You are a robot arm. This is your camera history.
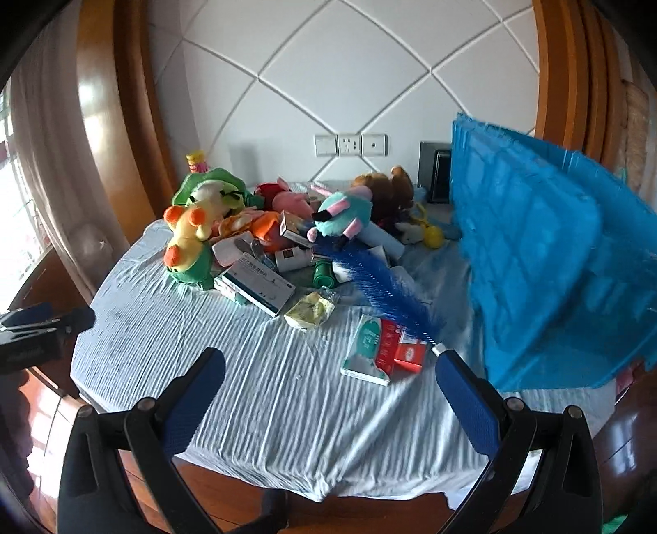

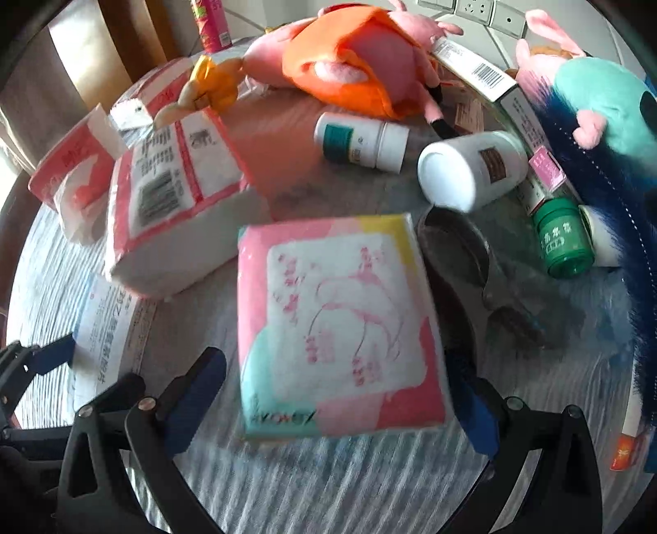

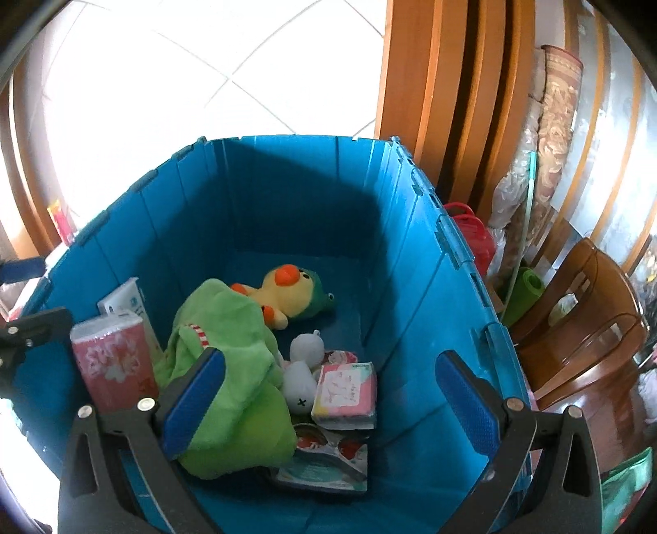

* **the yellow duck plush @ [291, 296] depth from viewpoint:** 0.423 m
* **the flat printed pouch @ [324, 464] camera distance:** 0.234 m
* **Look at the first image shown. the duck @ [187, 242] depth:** 0.448 m
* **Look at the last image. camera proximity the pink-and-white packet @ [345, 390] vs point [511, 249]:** the pink-and-white packet @ [345, 390]
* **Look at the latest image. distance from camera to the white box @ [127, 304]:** 0.237 m
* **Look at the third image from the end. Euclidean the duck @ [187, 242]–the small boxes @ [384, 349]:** 0.416 m
